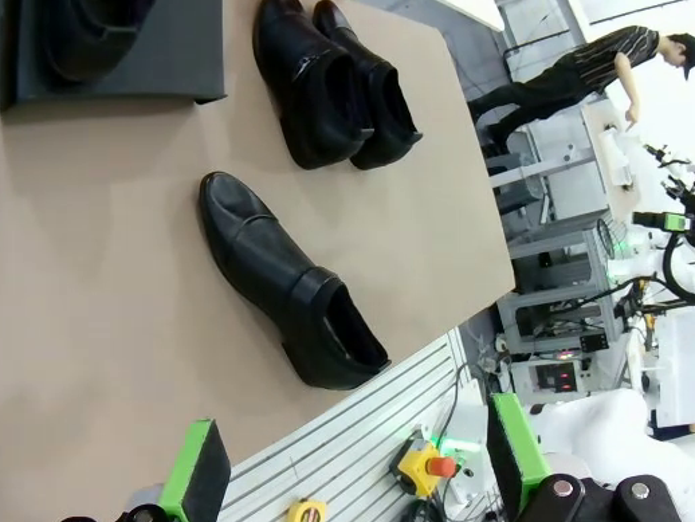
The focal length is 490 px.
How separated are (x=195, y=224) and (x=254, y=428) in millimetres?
223

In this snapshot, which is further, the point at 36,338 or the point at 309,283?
the point at 309,283

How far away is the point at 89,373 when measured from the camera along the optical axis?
14.80 inches

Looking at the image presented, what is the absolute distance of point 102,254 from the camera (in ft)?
1.336

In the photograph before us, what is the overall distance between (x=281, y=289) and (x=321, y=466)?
0.385 m

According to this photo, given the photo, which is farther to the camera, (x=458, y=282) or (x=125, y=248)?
(x=458, y=282)

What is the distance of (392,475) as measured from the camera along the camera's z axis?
0.833 m

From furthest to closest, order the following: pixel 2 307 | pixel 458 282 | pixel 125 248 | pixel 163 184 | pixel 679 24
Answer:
pixel 679 24
pixel 458 282
pixel 163 184
pixel 125 248
pixel 2 307

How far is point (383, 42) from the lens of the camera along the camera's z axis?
81.3cm

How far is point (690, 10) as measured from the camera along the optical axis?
3.034 m

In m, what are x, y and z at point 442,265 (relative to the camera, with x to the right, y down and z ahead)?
(0.160, 0.006, 0.815)

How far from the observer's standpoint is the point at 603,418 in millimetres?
748

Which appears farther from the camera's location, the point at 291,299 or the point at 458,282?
the point at 458,282

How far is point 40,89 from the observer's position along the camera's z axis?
324mm

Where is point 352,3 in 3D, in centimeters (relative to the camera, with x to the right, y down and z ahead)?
(0.8, -44.8, 76.9)

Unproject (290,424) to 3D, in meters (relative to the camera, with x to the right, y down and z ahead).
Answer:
(-0.064, 0.183, 0.524)

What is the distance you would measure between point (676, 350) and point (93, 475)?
282.1cm

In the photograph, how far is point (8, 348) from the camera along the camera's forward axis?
328mm

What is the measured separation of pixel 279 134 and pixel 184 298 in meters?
0.248

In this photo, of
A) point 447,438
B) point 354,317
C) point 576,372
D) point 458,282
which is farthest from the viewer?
point 576,372

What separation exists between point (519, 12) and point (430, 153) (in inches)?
168.02

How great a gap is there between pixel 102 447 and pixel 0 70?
1.118 feet

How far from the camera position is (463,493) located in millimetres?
918
